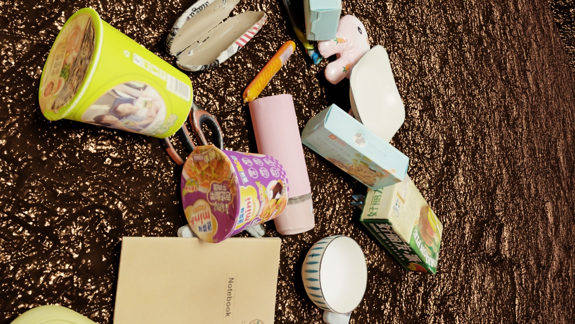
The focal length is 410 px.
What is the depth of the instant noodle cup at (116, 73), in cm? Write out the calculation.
Edge pixels: (53, 43), (177, 131)
Real size ≈ 15.9 cm
Size in the image = √((177 − 53)² + (131 − 43)²) = 152 px
Distance from the camera = focal length × real size ÷ size in the image = 410 × 15.9 ÷ 152 = 42.9 cm
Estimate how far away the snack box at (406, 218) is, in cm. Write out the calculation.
Edge pixels: (377, 189), (434, 273)
Real size ≈ 19.9 cm
Size in the image = √((434 − 377)² + (273 − 189)²) = 102 px
Distance from the camera = focal length × real size ÷ size in the image = 410 × 19.9 ÷ 102 = 80.0 cm
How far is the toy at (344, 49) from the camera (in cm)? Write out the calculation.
Edge pixels: (366, 31), (324, 74)
Real size ≈ 11.0 cm
Size in the image = √((366 − 324)² + (74 − 31)²) = 60 px
Distance from the camera = focal length × real size ÷ size in the image = 410 × 11.0 ÷ 60 = 75.2 cm
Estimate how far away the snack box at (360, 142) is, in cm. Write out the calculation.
Edge pixels: (309, 119), (402, 180)
Real size ≈ 18.6 cm
Size in the image = √((402 − 309)² + (180 − 119)²) = 111 px
Distance from the camera = focal length × real size ÷ size in the image = 410 × 18.6 ÷ 111 = 68.7 cm
